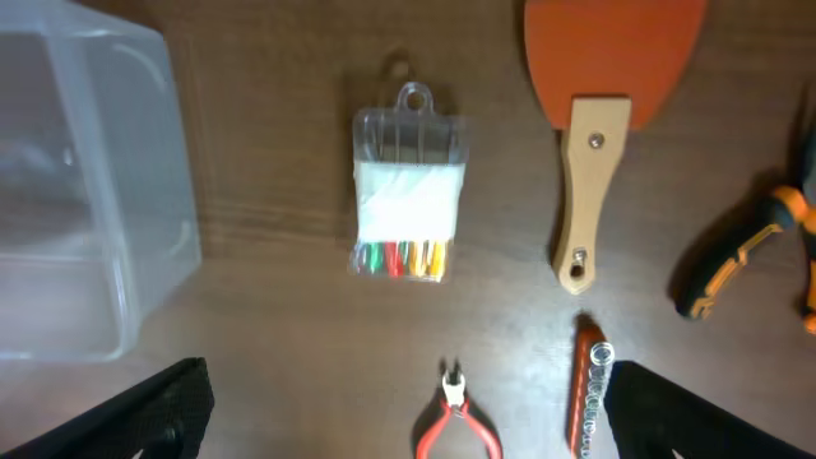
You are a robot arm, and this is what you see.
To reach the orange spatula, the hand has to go right.
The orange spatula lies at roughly 0.24 meters from the camera.
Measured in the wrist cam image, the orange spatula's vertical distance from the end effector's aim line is 0.07 meters up.
